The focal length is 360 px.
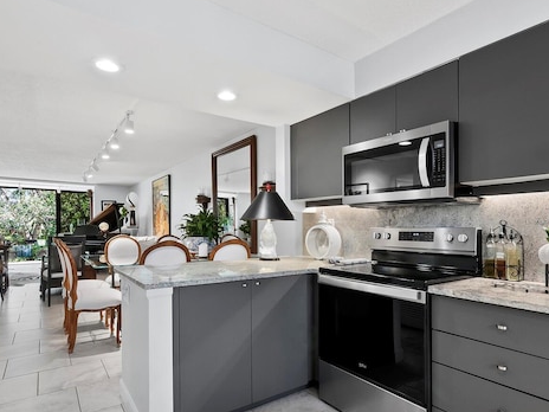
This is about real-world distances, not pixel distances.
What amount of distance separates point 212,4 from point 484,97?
156 centimetres

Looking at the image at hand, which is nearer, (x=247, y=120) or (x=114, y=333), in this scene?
(x=247, y=120)

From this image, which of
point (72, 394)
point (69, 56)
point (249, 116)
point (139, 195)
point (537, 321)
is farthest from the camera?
point (139, 195)

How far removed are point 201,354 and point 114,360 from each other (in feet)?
5.14

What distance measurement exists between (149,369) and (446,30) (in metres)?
2.53

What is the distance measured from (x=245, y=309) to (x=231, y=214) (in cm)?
268

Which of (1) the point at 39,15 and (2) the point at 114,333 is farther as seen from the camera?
(2) the point at 114,333

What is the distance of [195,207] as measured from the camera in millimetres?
6016

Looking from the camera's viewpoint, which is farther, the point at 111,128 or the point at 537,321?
the point at 111,128

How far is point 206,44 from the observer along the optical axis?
2.02 m

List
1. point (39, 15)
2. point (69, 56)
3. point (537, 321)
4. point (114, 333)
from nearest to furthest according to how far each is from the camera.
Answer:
point (537, 321) < point (39, 15) < point (69, 56) < point (114, 333)

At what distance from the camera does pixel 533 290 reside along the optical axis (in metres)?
1.64

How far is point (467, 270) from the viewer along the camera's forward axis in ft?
6.90

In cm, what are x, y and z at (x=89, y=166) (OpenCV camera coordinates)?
(-370, -78, 717)

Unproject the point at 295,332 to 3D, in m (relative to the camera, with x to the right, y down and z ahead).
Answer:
(0.14, 0.84, 2.36)

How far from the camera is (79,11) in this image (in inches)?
64.5

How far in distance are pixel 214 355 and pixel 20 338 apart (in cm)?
283

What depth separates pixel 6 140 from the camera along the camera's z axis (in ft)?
16.8

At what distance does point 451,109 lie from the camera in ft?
6.84

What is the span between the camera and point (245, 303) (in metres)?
2.13

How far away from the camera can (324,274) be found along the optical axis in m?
2.29

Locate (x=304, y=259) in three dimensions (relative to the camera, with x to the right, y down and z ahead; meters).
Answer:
(0.26, 0.46, 3.03)

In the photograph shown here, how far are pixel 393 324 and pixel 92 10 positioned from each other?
2107 mm
